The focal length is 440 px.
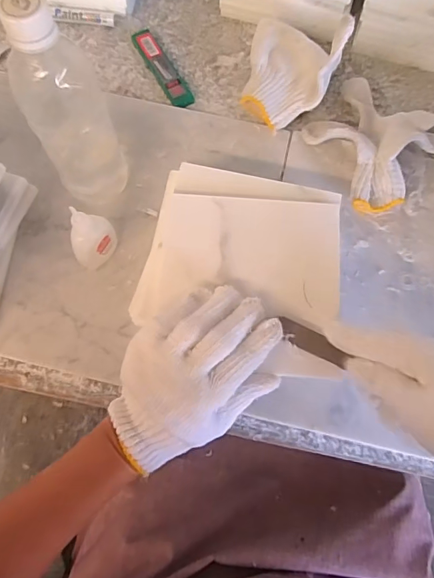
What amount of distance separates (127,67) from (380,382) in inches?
17.49

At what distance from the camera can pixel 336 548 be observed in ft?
1.410

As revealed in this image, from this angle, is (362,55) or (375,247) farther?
(362,55)

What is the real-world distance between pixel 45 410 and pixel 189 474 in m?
0.840

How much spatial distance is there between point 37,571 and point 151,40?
52.8cm

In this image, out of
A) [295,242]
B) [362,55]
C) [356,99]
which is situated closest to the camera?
[295,242]

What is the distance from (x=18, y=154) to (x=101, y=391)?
10.35 inches

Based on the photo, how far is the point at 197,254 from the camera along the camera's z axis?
37.8 centimetres

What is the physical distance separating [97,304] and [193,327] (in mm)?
140

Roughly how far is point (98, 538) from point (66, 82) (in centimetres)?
43.1

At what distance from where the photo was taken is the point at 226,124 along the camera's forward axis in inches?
19.14

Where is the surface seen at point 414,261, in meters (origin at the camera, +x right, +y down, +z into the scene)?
(0.199, -0.028, 0.442)

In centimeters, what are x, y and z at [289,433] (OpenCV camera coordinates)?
(6.6, 13.2, 40.9)

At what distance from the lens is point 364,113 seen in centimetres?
46.3

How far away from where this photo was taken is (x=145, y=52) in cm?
51.3

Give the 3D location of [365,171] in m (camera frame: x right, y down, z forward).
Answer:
(0.147, -0.117, 0.435)

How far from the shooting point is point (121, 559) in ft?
1.439

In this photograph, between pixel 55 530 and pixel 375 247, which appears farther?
pixel 375 247

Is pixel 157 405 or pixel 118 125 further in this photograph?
pixel 118 125

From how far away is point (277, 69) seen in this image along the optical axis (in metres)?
0.468

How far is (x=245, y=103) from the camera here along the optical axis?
1.545 feet

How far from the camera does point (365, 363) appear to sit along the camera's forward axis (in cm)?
33.3

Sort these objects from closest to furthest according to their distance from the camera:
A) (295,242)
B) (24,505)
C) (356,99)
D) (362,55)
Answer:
1. (24,505)
2. (295,242)
3. (356,99)
4. (362,55)
